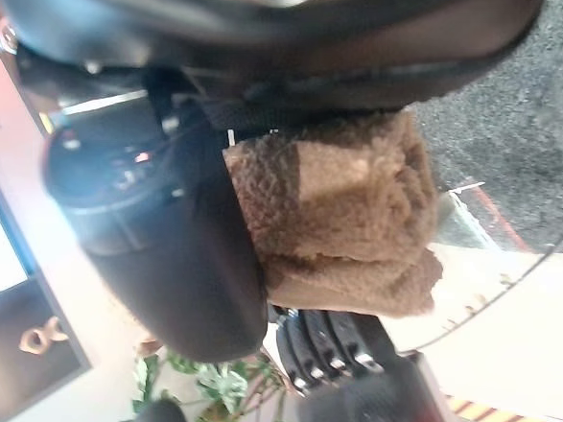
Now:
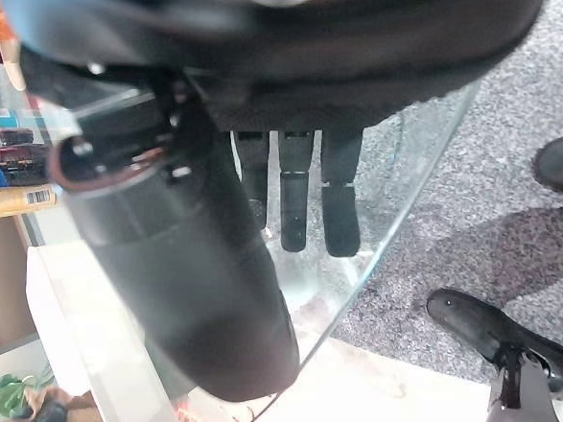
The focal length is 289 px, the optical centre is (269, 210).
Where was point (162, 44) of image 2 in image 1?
on the gripper
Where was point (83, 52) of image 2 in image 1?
on the gripper
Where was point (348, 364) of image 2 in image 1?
[528, 273]
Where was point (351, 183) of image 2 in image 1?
moved
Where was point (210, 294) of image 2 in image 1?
moved
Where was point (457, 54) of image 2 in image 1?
on the gripper
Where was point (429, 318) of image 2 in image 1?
out of view
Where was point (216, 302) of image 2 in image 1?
moved
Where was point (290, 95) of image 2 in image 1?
on the gripper
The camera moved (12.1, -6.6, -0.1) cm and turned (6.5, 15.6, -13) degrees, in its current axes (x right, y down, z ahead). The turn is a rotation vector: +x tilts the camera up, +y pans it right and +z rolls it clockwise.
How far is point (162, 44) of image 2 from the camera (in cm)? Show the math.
In image 1: it moves with the camera, so can't triangulate
Depth ≈ 4.8 cm
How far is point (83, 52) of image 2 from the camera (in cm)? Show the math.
In image 1: it moves with the camera, so can't triangulate
Depth ≈ 4.8 cm
